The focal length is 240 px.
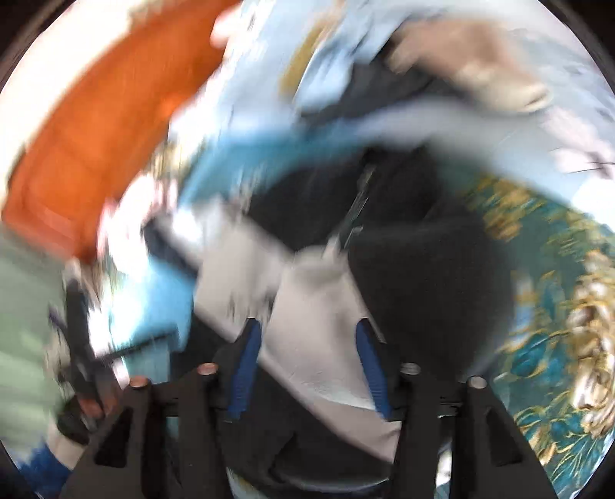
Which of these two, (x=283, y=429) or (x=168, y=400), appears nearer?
(x=168, y=400)

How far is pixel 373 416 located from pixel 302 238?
0.186 meters

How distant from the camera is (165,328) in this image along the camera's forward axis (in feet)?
1.050

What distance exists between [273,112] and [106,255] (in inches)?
24.15

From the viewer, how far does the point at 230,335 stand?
0.766 feet

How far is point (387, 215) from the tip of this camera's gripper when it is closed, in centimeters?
14.4

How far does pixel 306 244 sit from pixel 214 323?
13.6cm

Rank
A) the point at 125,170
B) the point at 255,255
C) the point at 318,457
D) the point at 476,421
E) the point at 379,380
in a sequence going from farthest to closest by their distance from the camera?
the point at 125,170
the point at 255,255
the point at 318,457
the point at 379,380
the point at 476,421

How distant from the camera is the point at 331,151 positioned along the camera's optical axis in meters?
0.314

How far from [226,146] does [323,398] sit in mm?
492

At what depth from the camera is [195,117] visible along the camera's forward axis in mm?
462

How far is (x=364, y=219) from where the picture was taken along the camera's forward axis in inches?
8.89

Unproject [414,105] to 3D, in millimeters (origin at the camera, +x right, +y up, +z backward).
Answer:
(144, 208, -236)

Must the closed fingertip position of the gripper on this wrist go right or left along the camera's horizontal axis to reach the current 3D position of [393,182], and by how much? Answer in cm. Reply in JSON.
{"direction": "right", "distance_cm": 8.8}

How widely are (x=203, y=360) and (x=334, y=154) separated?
0.320m

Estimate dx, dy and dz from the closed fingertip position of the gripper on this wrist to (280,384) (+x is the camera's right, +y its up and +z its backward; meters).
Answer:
(-0.027, -0.084, -0.080)

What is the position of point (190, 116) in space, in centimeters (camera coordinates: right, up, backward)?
(-30.8, 39.0, -48.2)

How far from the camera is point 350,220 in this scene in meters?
0.233

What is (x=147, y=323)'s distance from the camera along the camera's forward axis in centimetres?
34.6

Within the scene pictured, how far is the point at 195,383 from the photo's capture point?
6.5 cm

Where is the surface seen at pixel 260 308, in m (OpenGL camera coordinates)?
(-0.046, -0.046, -0.231)

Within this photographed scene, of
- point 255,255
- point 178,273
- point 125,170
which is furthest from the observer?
point 125,170

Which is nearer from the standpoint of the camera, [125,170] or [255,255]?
[255,255]

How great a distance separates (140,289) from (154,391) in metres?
0.425

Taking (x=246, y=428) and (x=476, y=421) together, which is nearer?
(x=476, y=421)

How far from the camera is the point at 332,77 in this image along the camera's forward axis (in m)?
0.254

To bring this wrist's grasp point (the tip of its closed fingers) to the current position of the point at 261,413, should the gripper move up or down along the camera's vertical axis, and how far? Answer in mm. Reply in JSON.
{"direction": "down", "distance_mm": 114}
